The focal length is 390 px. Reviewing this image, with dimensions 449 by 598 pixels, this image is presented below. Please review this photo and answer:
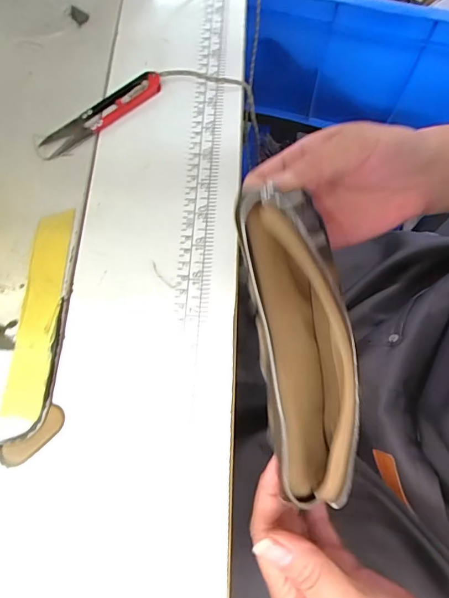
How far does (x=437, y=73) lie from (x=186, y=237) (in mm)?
421

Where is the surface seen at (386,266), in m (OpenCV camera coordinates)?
(0.167, -0.033, 0.404)

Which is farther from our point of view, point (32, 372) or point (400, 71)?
point (400, 71)

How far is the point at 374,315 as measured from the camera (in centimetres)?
40.0

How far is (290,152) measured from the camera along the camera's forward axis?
0.841 feet

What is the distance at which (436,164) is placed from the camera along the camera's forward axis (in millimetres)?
252

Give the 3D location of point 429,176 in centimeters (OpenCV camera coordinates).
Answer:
(13.2, -7.9, 25.1)

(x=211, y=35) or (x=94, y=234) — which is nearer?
(x=94, y=234)

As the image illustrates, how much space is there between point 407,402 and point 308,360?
0.464 ft

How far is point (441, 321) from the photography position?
341 mm

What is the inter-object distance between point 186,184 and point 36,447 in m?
0.201

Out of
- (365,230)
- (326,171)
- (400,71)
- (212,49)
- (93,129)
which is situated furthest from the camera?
(400,71)

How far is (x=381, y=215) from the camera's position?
261mm

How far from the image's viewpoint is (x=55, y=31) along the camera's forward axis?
0.335 m

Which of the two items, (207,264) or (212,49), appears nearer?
(207,264)

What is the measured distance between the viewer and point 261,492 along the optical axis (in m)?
0.228

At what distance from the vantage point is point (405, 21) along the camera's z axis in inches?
17.29

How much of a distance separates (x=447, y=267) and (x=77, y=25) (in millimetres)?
416

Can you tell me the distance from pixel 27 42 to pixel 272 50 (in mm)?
330

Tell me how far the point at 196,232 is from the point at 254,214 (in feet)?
0.274

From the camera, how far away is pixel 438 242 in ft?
1.307

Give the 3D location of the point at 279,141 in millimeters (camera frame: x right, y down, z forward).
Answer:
(129, -369, 917)

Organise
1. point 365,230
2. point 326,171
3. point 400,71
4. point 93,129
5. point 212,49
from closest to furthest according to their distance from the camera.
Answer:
1. point 326,171
2. point 365,230
3. point 93,129
4. point 212,49
5. point 400,71
